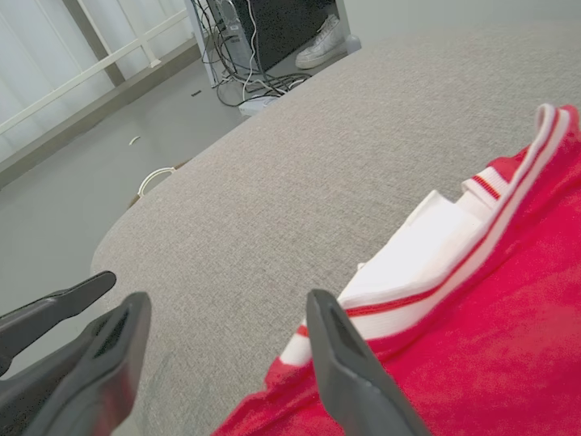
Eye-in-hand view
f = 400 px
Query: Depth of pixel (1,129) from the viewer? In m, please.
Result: 1.777 metres, roughly.
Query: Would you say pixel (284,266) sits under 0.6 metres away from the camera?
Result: Yes
